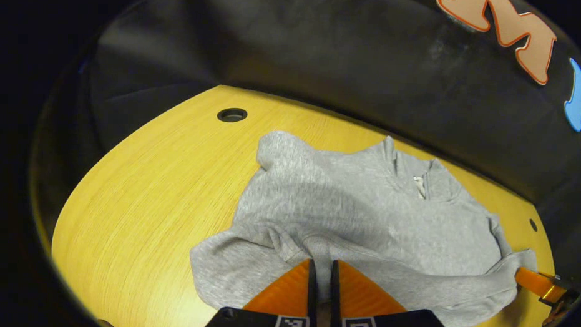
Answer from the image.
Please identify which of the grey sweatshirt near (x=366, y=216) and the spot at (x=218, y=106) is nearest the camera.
the grey sweatshirt near (x=366, y=216)
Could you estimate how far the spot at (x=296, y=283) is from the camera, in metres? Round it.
0.10 m
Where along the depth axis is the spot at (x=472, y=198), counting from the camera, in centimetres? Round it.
22 cm
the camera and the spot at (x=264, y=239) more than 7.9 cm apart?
yes
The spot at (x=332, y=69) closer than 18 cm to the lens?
no
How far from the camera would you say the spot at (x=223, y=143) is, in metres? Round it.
0.26 m
